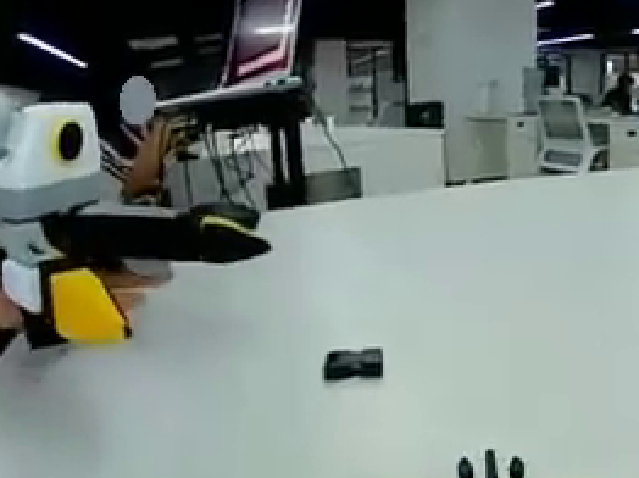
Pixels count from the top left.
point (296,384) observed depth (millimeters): 245
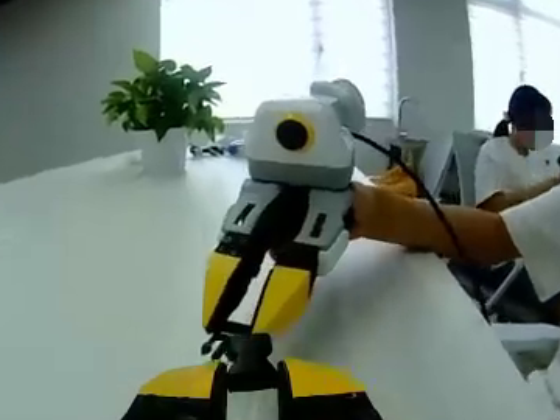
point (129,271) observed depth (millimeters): 303
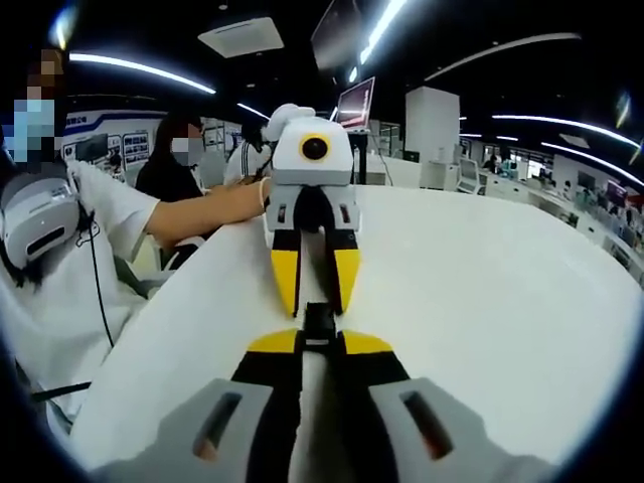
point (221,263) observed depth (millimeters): 214
